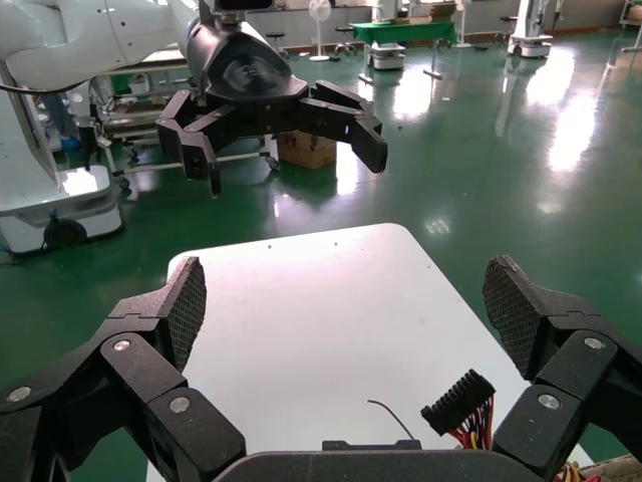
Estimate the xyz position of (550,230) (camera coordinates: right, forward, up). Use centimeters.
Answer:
(113.7, 217.8, 5.2)

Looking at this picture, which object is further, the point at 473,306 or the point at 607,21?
the point at 607,21

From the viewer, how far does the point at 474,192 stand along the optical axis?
2.531 metres

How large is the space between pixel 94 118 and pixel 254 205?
889mm

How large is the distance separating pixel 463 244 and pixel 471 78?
3.477 m

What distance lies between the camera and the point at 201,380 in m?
0.688

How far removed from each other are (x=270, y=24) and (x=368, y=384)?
602.5 centimetres

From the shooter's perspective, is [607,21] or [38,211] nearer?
[38,211]

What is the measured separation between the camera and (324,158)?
2.898m

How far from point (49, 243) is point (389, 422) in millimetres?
1941

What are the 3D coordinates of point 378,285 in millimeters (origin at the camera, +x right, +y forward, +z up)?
(115, 882, -90)

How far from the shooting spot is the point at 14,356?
153.2 cm

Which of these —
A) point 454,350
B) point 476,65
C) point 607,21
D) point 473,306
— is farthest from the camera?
point 607,21

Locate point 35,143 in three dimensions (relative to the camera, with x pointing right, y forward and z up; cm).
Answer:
(-121.7, 183.7, 41.7)

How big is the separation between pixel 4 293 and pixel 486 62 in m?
5.635

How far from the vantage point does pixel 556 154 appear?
9.870ft

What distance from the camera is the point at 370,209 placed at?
2388mm

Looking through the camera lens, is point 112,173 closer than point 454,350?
No

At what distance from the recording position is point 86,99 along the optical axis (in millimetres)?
1959

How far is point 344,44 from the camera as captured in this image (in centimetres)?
617.1

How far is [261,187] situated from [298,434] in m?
2.155

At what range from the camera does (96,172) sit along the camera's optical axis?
2153 millimetres

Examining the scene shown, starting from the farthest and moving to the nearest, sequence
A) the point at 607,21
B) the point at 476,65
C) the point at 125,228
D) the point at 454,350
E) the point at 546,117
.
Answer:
the point at 607,21
the point at 476,65
the point at 546,117
the point at 125,228
the point at 454,350
